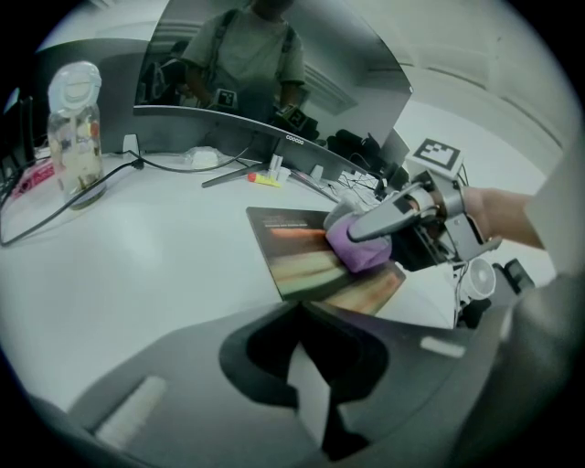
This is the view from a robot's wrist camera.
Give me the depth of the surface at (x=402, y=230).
approximately 16.3 cm
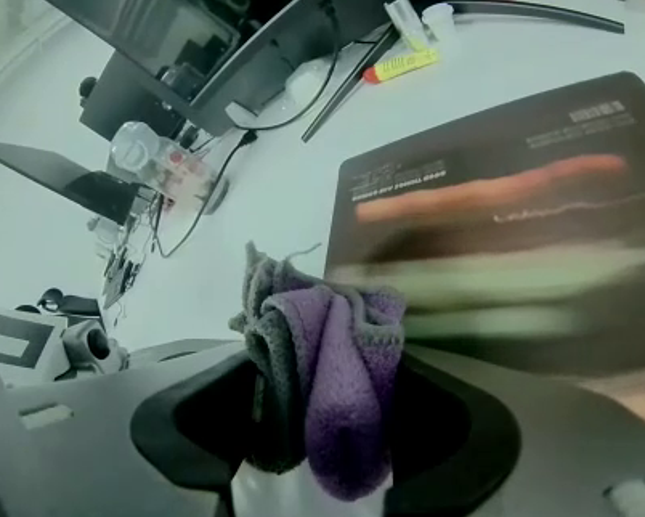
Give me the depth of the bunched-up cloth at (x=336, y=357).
approximately 7.5 cm
